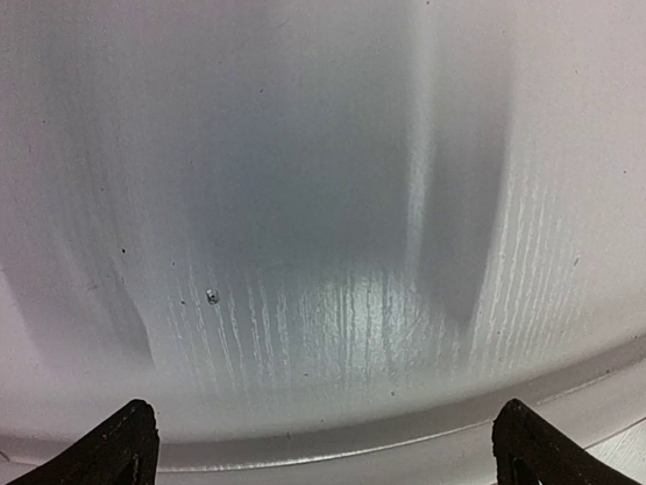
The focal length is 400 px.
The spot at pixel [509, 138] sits 8.9 centimetres from the camera.
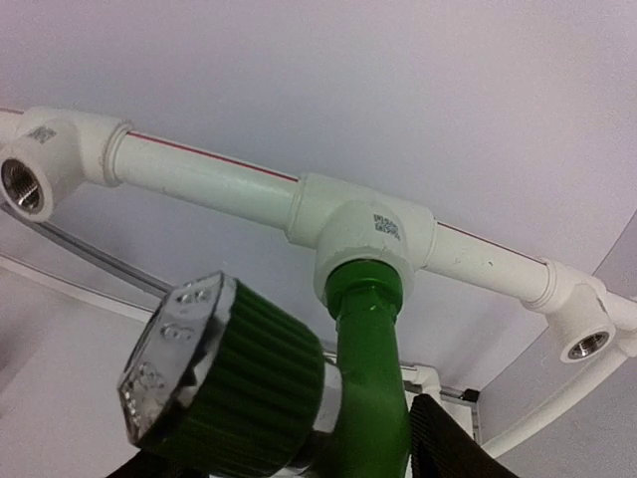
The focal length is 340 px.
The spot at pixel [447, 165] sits 38.8 centimetres from the camera.
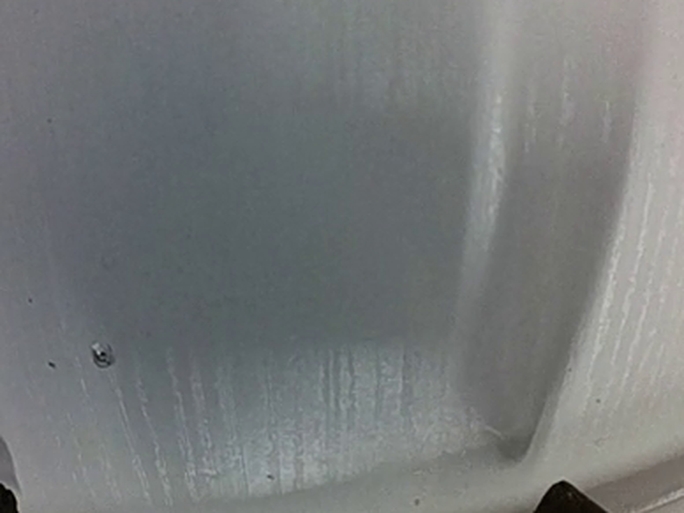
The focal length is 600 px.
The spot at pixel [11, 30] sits 5.9 centimetres from the camera.
